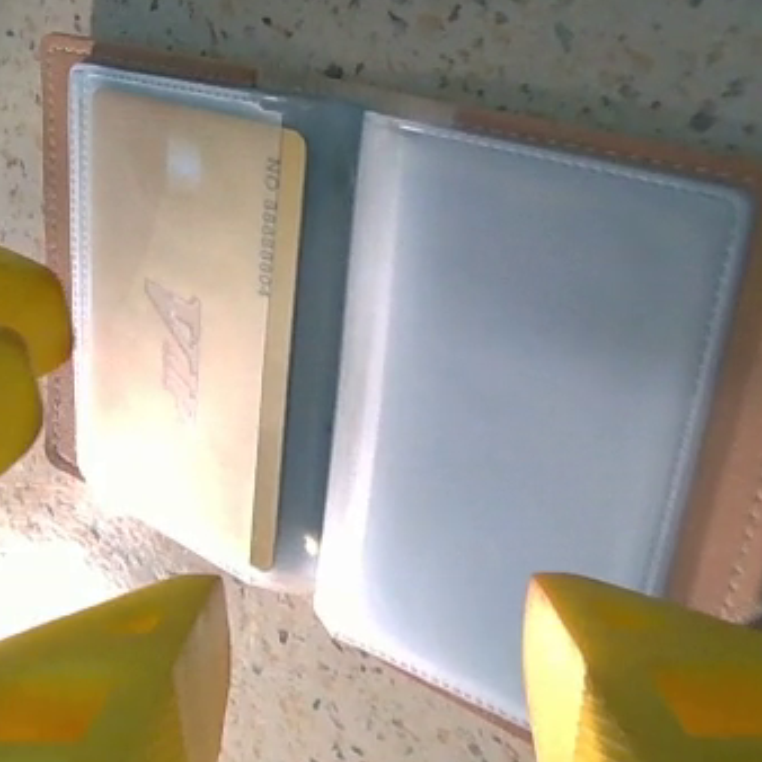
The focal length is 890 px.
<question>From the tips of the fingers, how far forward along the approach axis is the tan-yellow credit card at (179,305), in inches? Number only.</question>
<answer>3.2</answer>
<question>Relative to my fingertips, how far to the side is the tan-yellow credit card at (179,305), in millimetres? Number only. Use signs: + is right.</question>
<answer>-37</answer>
